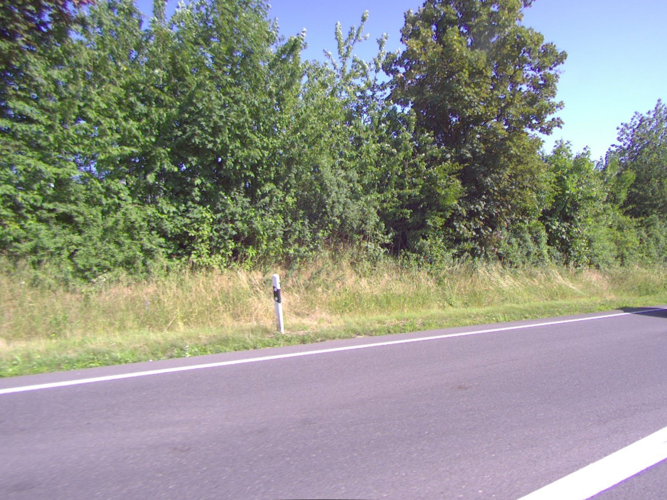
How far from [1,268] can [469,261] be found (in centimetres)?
1301

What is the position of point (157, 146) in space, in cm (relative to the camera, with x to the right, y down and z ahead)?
(-437, -246, 1011)

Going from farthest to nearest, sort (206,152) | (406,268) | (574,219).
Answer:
1. (574,219)
2. (406,268)
3. (206,152)

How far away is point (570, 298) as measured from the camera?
14.2m

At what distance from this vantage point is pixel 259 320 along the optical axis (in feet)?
23.5

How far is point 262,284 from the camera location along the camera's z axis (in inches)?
388

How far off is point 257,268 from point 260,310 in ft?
6.71

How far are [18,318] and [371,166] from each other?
33.1 feet

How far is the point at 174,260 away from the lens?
9734 millimetres

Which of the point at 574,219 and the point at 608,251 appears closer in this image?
the point at 574,219

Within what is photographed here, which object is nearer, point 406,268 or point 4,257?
point 4,257

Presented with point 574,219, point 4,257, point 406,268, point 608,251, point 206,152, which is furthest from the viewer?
point 608,251

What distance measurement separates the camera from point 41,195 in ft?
27.7

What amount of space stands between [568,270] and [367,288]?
10440 mm

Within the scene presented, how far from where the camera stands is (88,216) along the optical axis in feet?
28.9

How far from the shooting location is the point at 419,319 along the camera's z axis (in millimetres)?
9308

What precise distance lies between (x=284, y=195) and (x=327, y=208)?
4.07ft

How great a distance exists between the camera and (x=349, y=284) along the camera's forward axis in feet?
36.9

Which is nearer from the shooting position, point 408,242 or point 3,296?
point 3,296

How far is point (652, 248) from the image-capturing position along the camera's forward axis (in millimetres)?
23022

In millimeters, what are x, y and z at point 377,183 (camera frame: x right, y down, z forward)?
(1555, -2243, 14588)

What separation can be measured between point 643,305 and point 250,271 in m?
12.0

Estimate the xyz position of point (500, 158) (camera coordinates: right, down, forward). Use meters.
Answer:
(6.07, -3.19, 15.08)
